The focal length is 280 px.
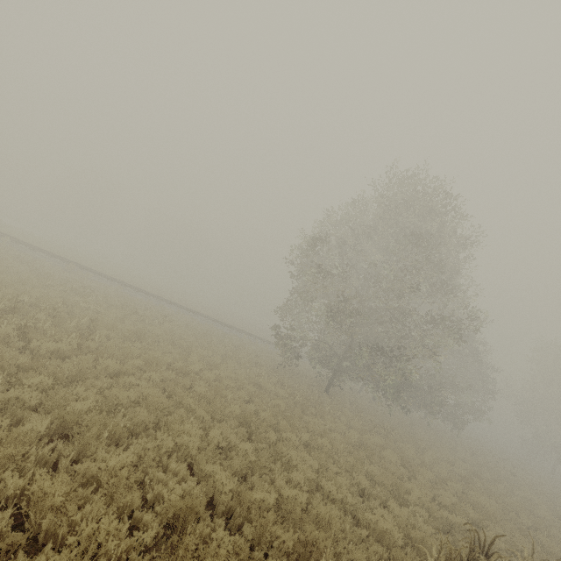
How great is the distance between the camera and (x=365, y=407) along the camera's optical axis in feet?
79.9

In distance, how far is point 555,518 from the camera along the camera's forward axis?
54.3 feet

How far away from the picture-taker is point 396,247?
18.1m

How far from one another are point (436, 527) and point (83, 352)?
42.1 feet

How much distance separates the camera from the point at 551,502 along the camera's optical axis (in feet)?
59.8

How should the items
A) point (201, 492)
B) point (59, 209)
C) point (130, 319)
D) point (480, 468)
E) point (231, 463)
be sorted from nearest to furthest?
point (201, 492), point (231, 463), point (130, 319), point (480, 468), point (59, 209)

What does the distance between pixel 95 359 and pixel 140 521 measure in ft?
22.3

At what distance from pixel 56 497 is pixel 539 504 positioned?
25.0 m

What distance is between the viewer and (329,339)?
78.0 feet

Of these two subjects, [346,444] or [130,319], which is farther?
[130,319]

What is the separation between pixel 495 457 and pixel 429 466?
20326mm

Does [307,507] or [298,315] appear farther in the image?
[298,315]

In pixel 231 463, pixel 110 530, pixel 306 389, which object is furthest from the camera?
pixel 306 389

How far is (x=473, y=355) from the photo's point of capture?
24.8 metres

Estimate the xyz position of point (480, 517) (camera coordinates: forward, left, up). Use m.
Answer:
(10.39, -7.42, -8.78)

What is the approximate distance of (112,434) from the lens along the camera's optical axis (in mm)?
6258

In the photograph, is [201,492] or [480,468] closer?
[201,492]

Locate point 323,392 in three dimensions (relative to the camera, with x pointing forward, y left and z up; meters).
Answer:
(20.64, -3.13, -8.22)

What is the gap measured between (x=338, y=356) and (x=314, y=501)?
15047 mm

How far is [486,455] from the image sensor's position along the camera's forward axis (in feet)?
86.9

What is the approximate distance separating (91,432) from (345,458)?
907cm

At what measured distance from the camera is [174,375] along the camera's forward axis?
1102 centimetres
